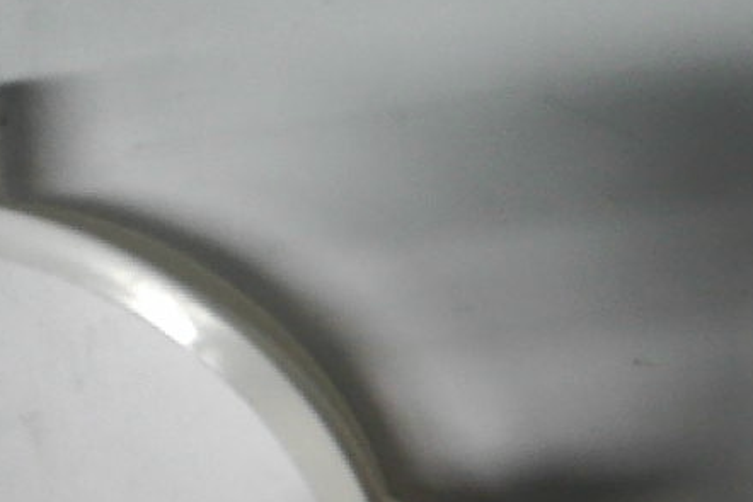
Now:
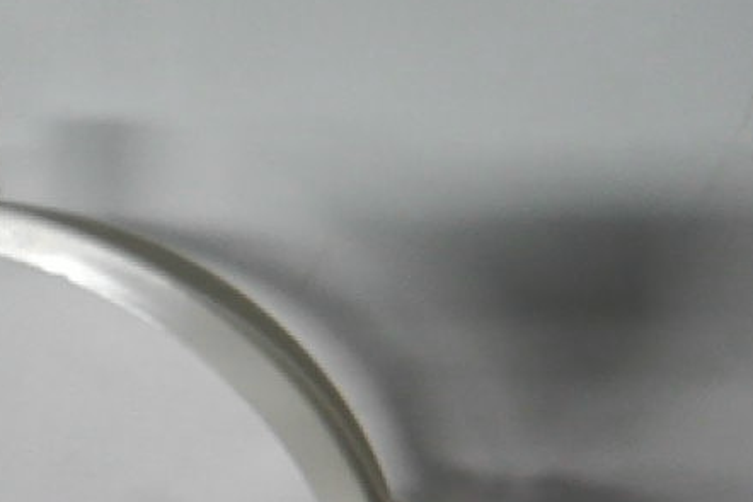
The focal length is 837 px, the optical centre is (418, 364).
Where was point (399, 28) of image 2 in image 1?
out of view
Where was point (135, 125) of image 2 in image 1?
out of view
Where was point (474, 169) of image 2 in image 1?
out of view
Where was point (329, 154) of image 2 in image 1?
out of view
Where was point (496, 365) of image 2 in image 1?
out of view
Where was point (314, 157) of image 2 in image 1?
out of view
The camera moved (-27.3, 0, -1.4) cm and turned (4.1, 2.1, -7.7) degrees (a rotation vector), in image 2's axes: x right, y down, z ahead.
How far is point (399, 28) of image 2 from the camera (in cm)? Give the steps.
Match in image 1: out of view, so can't triangulate
Depth by eye ≈ 14.3 cm
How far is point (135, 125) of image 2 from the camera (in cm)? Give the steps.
Match in image 1: out of view, so can't triangulate
Depth by eye ≈ 13.9 cm
